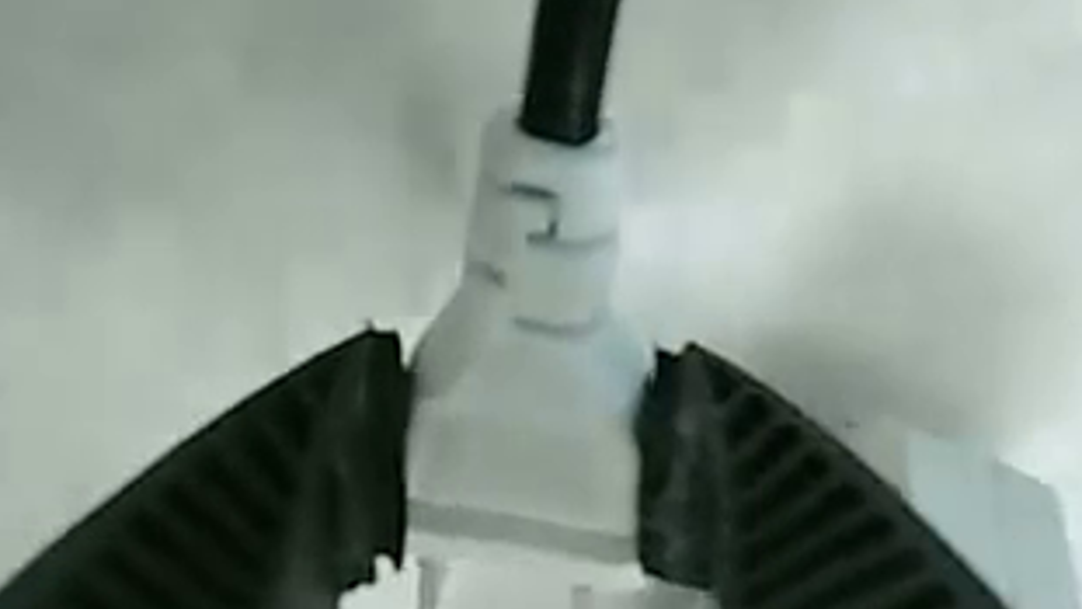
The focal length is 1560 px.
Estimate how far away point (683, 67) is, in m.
0.136
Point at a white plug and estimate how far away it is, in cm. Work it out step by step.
Location: (523, 464)
Opposite edges: (523, 567), (537, 139)
Apparent span = √((537 - 523)² + (567 - 139)²) = 428 px
True span ≈ 3.5 cm
Depth = focal length · true span / apparent span = 1560 · 3.5 / 428 = 12.8 cm
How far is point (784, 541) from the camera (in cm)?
10.6
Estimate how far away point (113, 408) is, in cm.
15.3
